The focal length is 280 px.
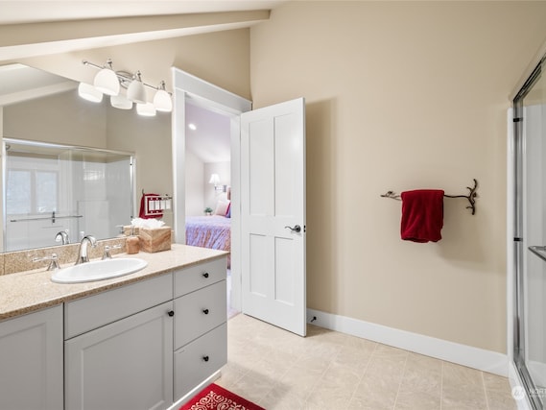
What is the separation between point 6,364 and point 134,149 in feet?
4.57

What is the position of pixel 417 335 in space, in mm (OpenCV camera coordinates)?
(1133, 1018, 2163)

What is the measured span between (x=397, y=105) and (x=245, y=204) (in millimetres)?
1631

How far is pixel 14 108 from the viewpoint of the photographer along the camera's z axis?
145 cm

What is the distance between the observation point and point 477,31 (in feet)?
6.25

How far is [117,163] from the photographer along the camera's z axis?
188 cm

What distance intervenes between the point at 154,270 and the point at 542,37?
107 inches

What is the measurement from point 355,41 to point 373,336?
99.2 inches

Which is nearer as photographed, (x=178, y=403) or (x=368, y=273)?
(x=178, y=403)

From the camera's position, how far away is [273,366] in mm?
2018

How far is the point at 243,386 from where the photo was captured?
1.80m

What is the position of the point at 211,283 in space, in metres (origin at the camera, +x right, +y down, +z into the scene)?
(-0.39, 0.50, 1.77)

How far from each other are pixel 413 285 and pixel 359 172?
1007 mm

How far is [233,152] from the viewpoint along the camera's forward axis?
296 cm

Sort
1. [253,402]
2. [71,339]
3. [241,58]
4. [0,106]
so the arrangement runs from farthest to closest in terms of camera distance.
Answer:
[241,58], [253,402], [0,106], [71,339]

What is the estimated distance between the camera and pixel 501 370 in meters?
1.88

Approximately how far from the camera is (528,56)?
1779mm

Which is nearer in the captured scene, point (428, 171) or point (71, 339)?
point (71, 339)

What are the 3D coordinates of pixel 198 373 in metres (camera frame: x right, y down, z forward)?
(-0.45, 1.01, 1.69)

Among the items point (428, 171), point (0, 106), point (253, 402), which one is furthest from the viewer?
point (428, 171)

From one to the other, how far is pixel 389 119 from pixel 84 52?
2.16 meters

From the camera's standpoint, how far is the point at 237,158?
292 centimetres

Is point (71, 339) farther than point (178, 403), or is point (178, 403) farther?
point (178, 403)
